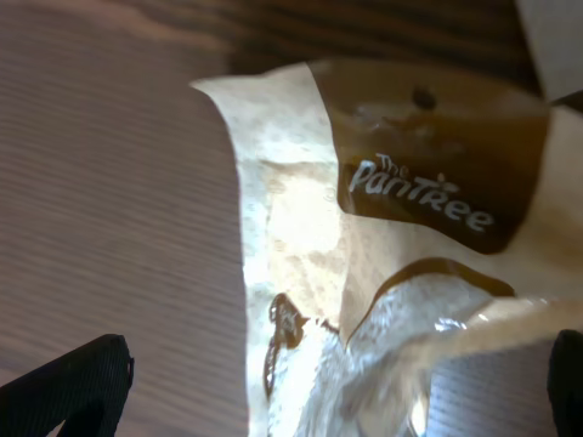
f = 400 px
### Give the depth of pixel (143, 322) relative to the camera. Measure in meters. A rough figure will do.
0.20 m.

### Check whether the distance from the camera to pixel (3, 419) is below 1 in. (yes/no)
No.

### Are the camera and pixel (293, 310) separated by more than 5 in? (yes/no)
Yes.

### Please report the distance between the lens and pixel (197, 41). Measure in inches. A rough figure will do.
6 in.

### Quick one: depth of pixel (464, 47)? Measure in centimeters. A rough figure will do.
14 cm.

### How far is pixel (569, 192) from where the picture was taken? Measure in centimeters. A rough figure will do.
9 cm.

